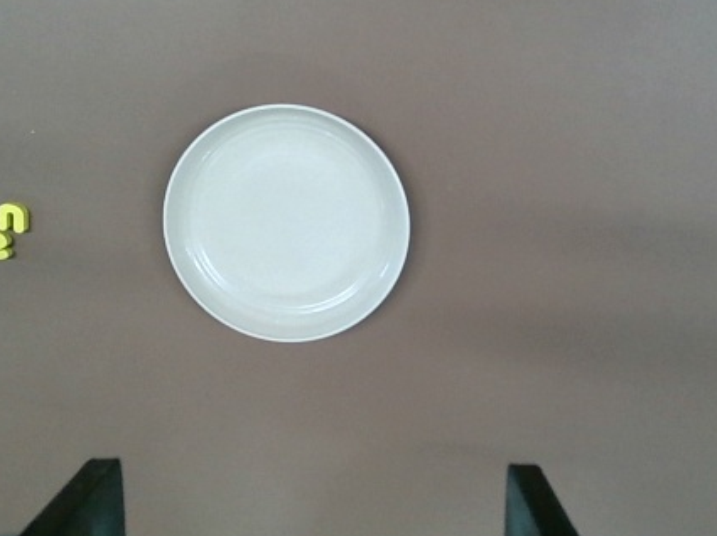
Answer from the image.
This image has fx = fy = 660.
Would the hand remain short of the beige plate seen at (287, 221) following a 30 in forward move along its axis?
Answer:
No.
Calculate the gripper-frame translation, excluding approach, that aligns the gripper with the beige plate seen at (287, 221).
Answer:
Left by 1.9 in; up by 1.2 in.
